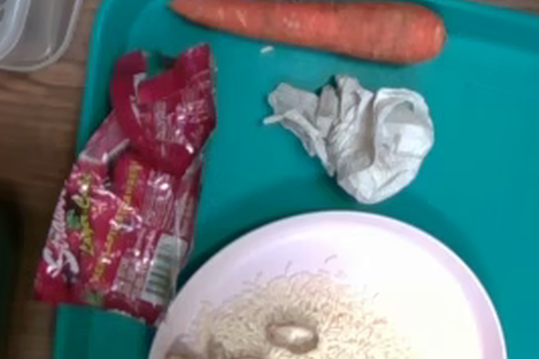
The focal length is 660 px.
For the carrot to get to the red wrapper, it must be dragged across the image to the left.
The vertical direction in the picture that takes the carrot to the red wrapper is down.
